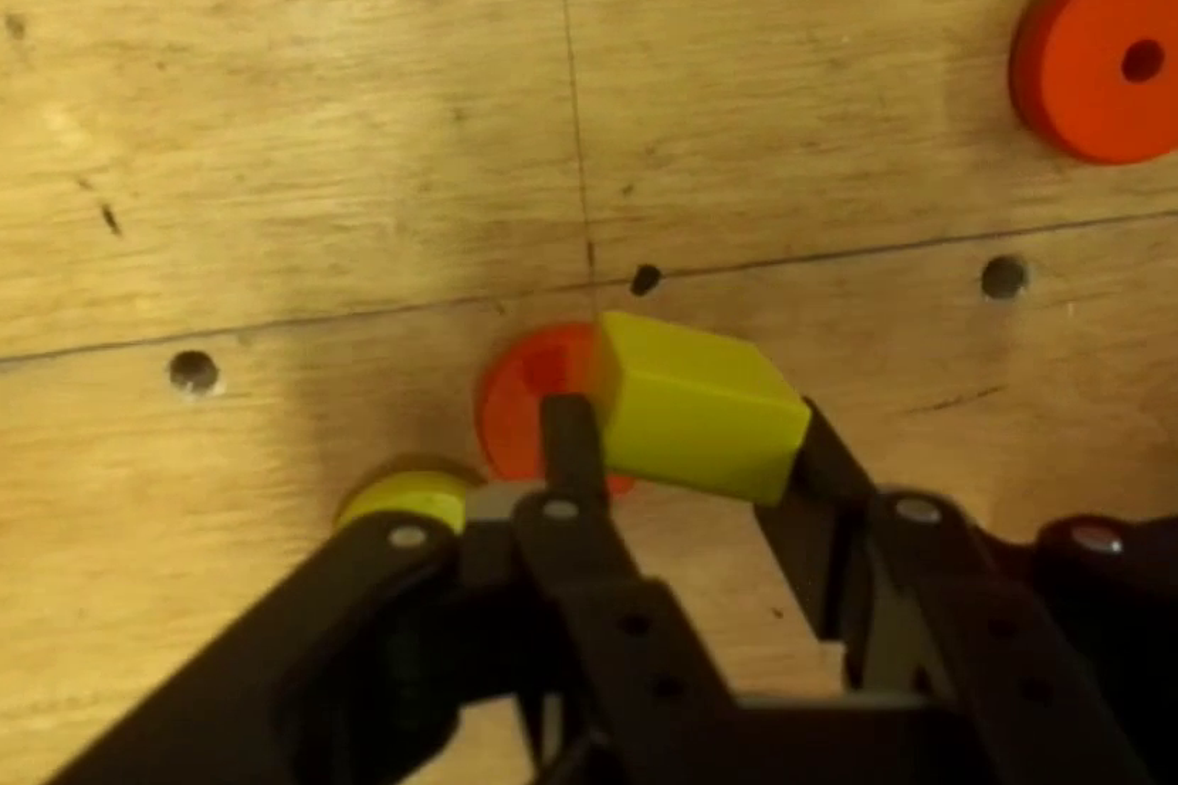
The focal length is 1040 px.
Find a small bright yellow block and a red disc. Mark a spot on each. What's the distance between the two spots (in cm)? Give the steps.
Small bright yellow block: pixel (698, 406), depth ≈ 14.9 cm
Red disc: pixel (541, 368), depth ≈ 19.7 cm
Gap in the image plane ≈ 2.1 cm
Depth gap = 19.7 − 14.9 = 4.8 cm
Straight-line distance = √(gap in the image plane² + depth gap²) = √(2.1² + 4.8²) = 5.2 cm
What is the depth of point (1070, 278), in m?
0.201
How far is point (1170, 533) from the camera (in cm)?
21.6
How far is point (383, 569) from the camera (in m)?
0.113
